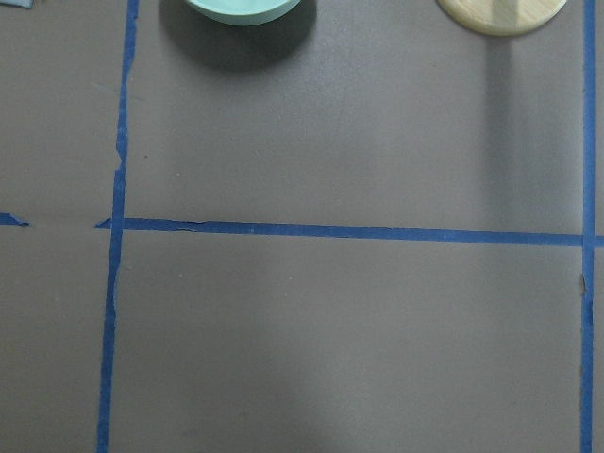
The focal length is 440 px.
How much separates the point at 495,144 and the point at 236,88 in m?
0.229

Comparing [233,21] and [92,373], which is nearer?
[233,21]

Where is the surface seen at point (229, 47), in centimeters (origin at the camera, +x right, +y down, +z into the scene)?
(-6.3, -15.3, 37.6)

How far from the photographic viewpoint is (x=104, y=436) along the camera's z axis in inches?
14.18

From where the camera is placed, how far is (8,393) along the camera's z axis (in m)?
0.360

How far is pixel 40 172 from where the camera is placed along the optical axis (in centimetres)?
36.7

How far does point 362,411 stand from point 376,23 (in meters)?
0.333

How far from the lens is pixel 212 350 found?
1.197ft

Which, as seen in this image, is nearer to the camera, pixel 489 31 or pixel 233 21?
pixel 233 21

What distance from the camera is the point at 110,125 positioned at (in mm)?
371

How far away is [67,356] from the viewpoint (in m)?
0.362

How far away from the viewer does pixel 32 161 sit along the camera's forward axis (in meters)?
0.368

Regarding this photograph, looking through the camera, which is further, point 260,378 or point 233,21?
point 260,378

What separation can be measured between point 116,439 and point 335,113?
1.078 feet

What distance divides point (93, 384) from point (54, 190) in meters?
0.166

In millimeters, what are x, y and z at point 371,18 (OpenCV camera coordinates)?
(59, -180, 379)

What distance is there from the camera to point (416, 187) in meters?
0.374

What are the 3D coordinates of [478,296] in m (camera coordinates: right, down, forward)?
(0.149, 0.061, 0.371)

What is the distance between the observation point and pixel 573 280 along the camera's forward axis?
1.226ft

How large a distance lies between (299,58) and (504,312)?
0.918ft
